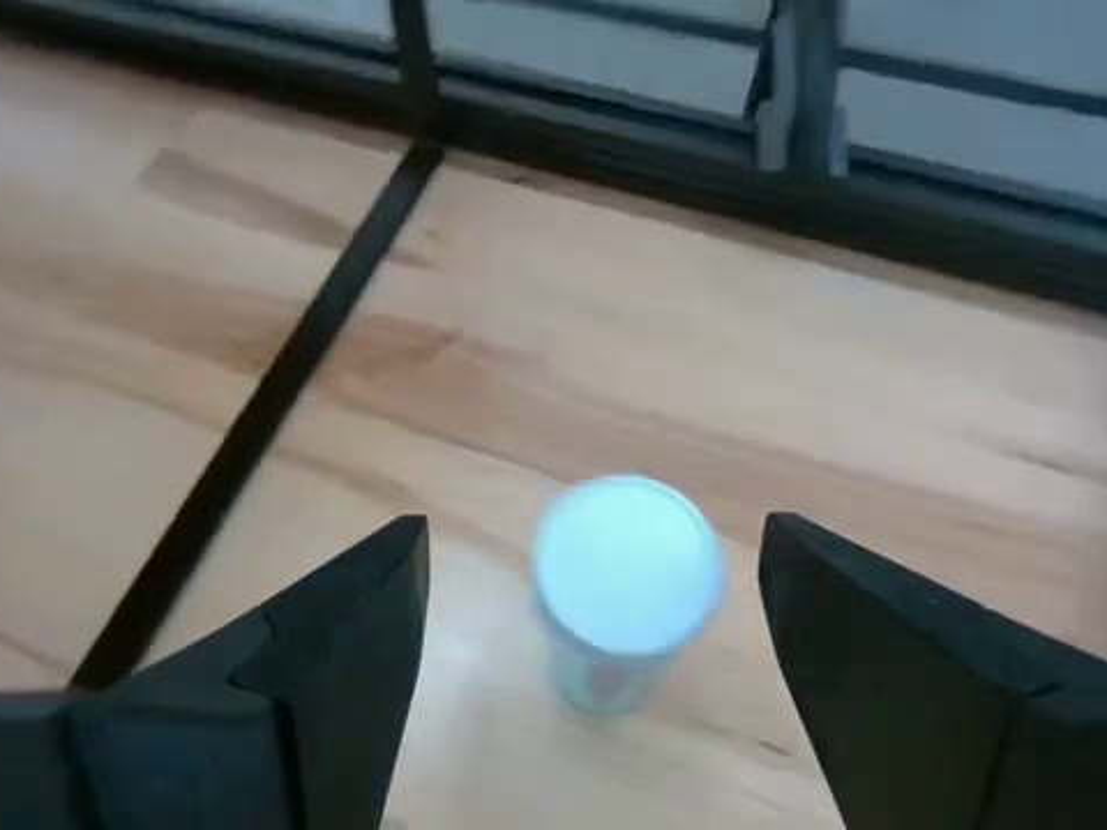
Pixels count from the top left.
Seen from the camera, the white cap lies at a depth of 10 cm.
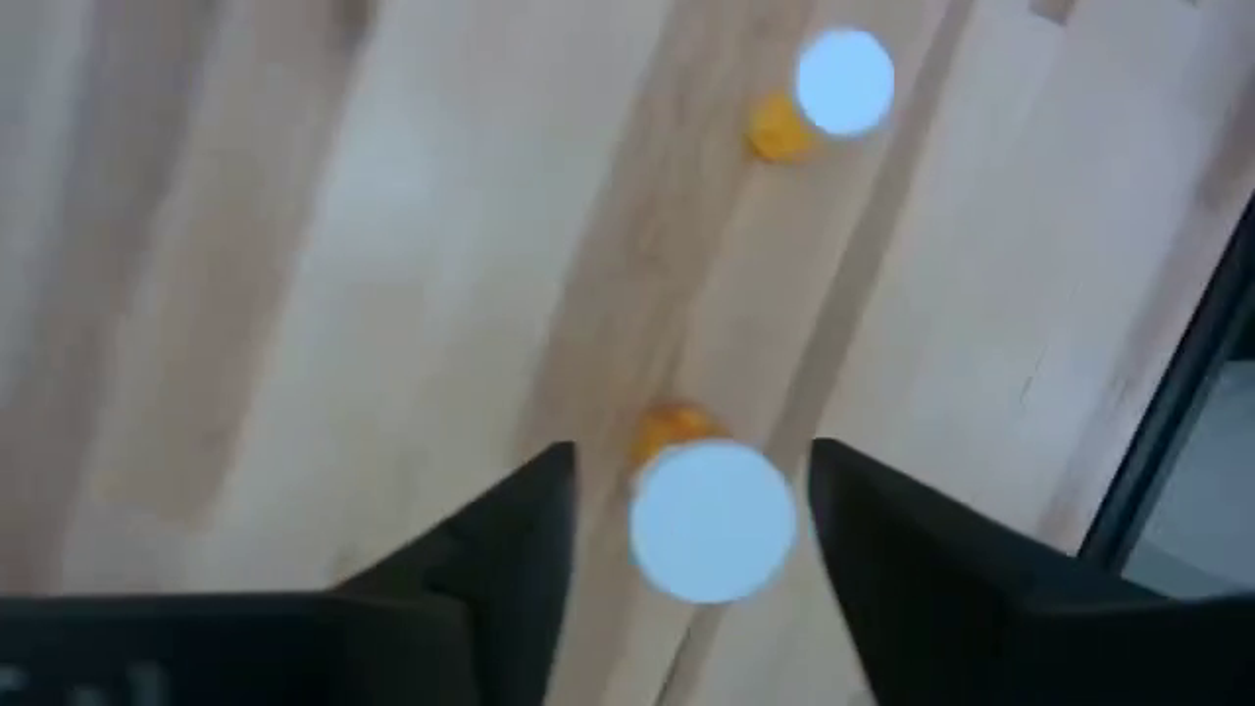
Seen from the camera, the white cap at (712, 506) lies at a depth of 18 cm.
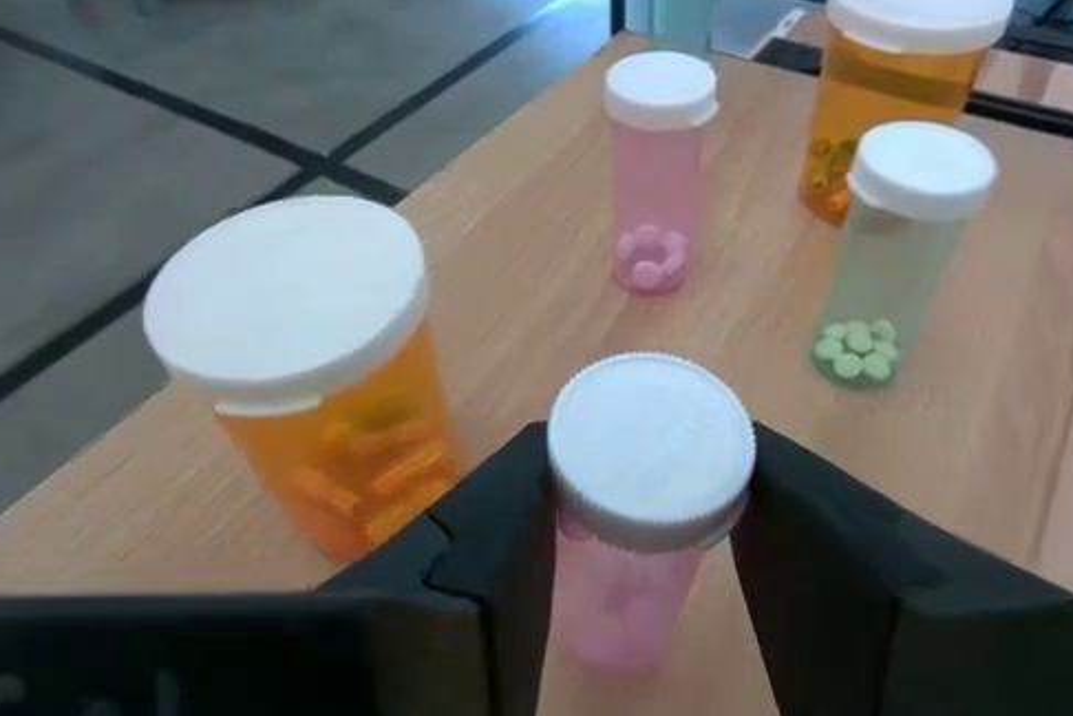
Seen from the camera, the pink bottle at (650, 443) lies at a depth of 9 cm.
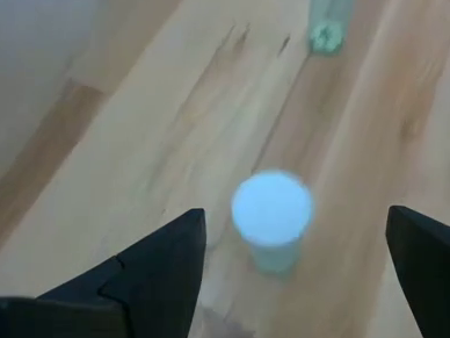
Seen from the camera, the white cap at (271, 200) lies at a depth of 13 cm.
